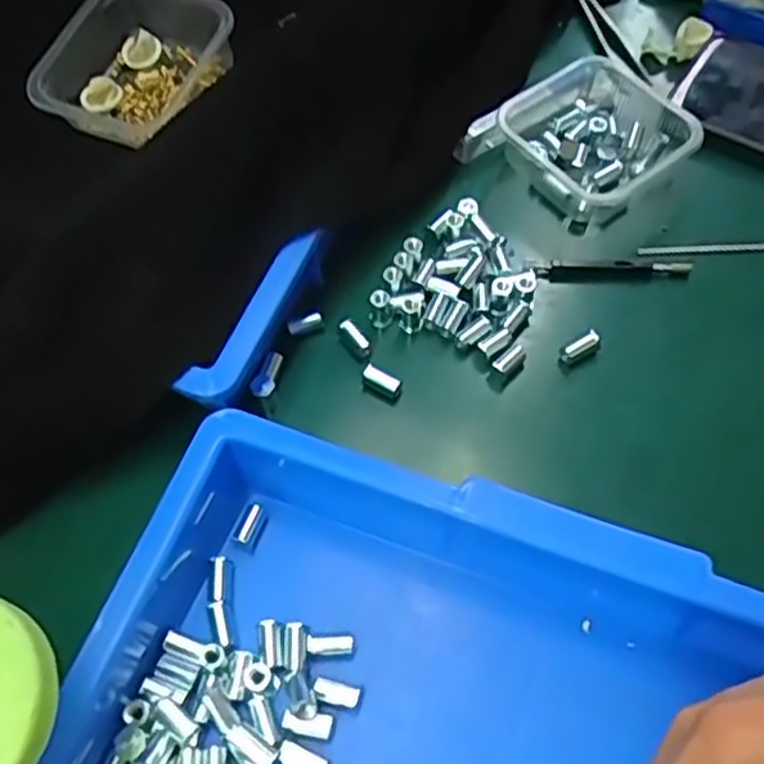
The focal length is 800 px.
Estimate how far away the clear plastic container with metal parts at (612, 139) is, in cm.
41.6
